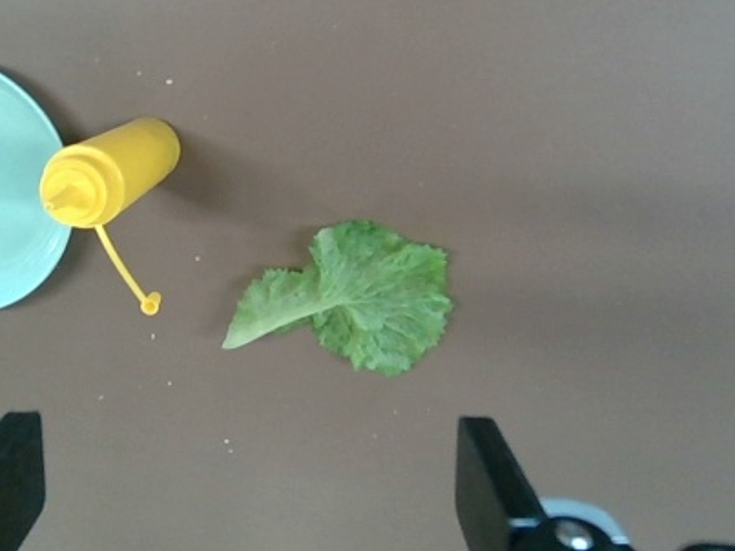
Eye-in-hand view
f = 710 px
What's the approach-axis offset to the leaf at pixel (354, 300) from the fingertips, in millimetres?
The leaf at pixel (354, 300) is 349 millimetres ahead.
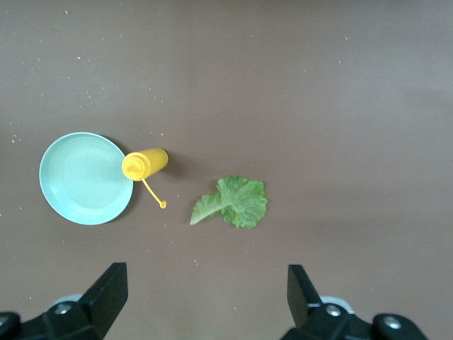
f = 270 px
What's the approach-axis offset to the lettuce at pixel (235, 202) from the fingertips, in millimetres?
The lettuce at pixel (235, 202) is 414 millimetres ahead.
